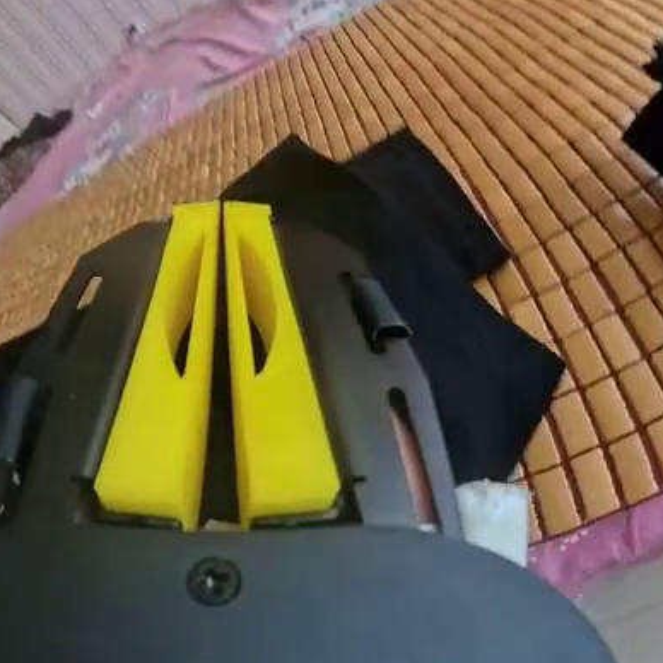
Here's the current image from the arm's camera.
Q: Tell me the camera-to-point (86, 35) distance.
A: 151.7 centimeters.
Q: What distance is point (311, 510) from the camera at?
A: 6.6 centimeters.
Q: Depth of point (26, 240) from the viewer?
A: 91.0 centimeters.
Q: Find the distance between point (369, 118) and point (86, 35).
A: 169.4 centimeters.
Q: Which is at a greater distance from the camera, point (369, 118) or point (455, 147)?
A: Point (369, 118).
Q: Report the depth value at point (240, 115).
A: 73.1 centimeters.
